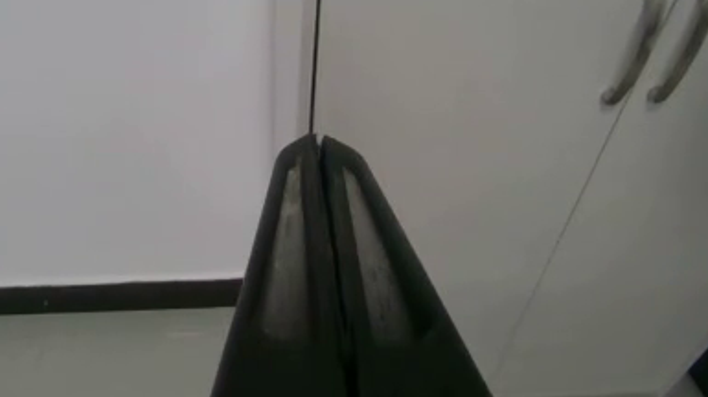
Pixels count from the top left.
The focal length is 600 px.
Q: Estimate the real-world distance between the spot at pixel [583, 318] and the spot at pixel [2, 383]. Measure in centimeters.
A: 69.0 centimetres
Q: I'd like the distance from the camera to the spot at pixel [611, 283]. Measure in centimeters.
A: 56.9 centimetres
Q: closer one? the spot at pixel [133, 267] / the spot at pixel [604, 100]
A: the spot at pixel [604, 100]
